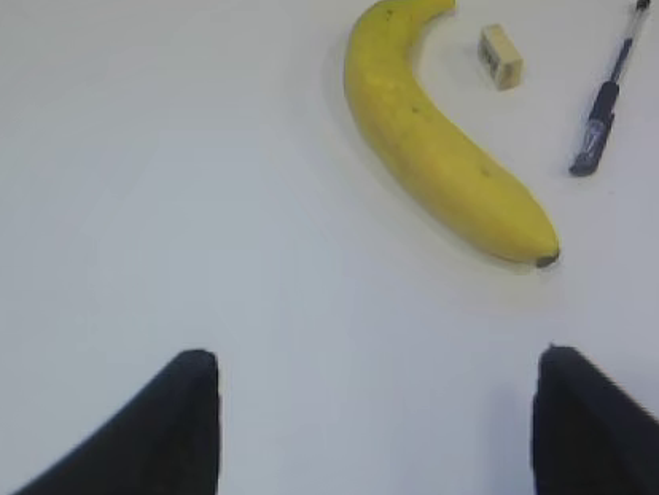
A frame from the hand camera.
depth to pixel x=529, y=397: 14 inches
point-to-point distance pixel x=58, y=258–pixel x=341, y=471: 7 inches
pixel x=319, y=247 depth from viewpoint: 16 inches
